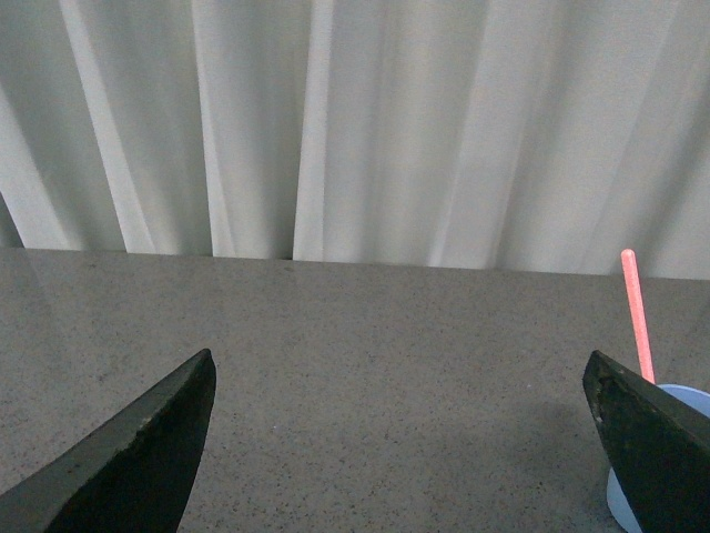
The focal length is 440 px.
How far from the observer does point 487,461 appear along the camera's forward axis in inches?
15.11

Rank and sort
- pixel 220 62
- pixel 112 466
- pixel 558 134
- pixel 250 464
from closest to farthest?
pixel 112 466 → pixel 250 464 → pixel 220 62 → pixel 558 134

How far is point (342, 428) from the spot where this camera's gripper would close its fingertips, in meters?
0.331

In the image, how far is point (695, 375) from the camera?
0.489 meters

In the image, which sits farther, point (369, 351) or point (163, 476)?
point (369, 351)

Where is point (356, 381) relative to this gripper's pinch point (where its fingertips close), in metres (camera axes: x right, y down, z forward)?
(-0.007, 0.091, 0.359)

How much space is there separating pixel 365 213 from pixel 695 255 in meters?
0.505

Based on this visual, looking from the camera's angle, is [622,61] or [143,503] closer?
[143,503]

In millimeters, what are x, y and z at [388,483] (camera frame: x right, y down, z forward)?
(28, 173, 362)

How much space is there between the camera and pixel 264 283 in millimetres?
614

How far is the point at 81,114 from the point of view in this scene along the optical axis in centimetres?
56.8

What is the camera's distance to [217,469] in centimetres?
36.8

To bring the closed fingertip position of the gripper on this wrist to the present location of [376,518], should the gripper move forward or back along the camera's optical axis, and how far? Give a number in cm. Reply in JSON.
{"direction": "forward", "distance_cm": 23.5}

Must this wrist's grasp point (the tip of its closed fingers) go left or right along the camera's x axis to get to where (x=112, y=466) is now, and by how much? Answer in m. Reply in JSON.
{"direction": "left", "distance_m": 0.044}

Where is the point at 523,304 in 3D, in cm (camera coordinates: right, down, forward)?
(22.6, 4.3, 59.2)

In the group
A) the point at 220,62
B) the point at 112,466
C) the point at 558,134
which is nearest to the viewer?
the point at 112,466

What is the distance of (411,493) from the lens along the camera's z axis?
1.165ft

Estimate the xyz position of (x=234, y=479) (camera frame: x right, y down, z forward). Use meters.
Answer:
(-0.098, 0.169, 0.361)

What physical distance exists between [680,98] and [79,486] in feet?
2.277

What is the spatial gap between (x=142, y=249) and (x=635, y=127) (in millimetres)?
693

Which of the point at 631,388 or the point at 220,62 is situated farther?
the point at 220,62

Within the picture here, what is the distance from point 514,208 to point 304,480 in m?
0.464

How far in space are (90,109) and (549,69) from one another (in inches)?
21.74

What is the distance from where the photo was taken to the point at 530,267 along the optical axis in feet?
2.232

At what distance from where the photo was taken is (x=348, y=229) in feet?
2.082

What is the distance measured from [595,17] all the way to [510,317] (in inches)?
13.89

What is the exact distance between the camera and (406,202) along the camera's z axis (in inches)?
24.65
